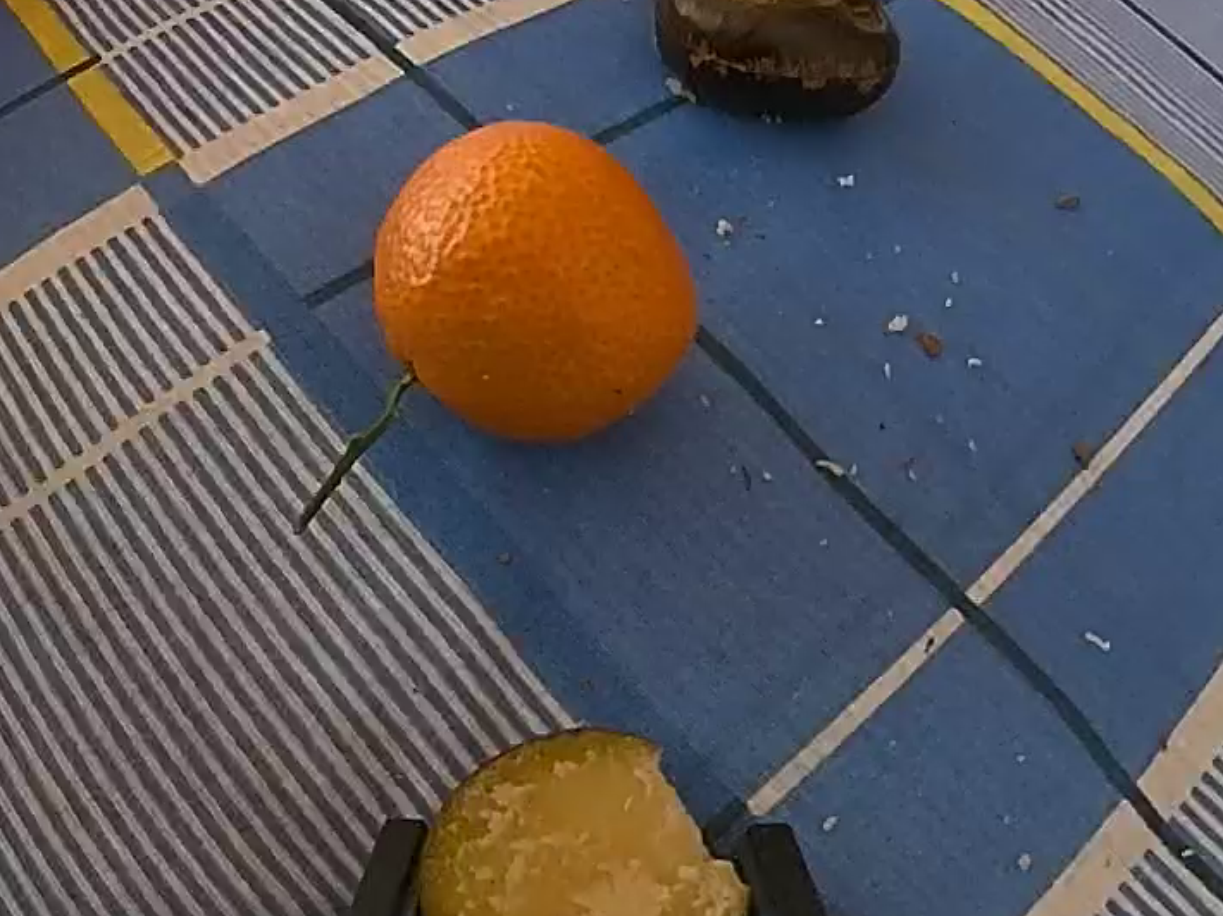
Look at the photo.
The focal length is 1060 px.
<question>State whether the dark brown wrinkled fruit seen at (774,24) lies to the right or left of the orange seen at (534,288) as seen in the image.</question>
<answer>right</answer>
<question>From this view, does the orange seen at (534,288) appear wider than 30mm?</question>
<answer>yes</answer>
